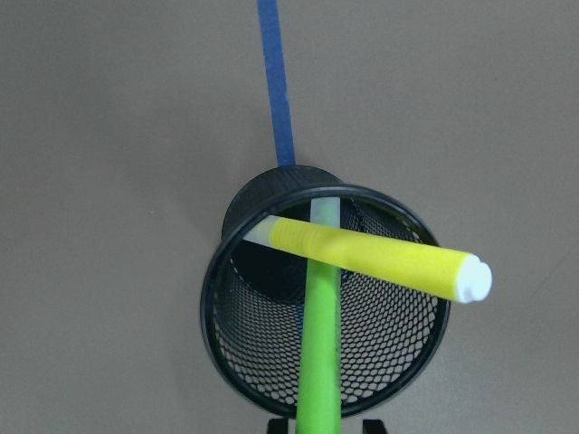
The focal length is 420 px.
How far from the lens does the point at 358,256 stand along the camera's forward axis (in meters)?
0.152

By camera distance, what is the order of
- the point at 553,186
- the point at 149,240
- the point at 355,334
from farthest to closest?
the point at 553,186 > the point at 149,240 > the point at 355,334

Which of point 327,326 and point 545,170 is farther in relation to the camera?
point 545,170

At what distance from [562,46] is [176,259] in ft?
0.806

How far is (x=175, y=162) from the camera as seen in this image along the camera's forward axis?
0.726ft

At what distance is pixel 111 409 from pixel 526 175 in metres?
0.283

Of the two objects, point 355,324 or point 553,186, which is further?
point 553,186

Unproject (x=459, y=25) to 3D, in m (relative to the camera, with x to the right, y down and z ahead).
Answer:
(0.090, -0.101, 0.222)

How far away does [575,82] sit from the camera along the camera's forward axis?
0.776ft

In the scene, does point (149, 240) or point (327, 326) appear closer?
point (327, 326)

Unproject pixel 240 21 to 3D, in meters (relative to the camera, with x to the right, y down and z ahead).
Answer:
(-0.025, -0.098, 0.210)

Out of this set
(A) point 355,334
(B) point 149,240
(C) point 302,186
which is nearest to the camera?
(C) point 302,186

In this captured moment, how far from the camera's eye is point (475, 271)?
12.7 centimetres

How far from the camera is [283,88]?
219 millimetres

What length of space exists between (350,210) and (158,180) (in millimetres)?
106

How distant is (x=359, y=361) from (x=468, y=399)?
0.143 m

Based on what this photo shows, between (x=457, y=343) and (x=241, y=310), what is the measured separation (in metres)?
0.150

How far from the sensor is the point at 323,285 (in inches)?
6.68

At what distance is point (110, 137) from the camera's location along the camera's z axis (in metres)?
0.215

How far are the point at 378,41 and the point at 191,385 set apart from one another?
22.4 centimetres

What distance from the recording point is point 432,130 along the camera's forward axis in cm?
23.4

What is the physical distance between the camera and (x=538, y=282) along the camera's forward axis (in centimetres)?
26.3

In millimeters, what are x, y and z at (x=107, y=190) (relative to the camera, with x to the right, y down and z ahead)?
(-96, -13, 221)
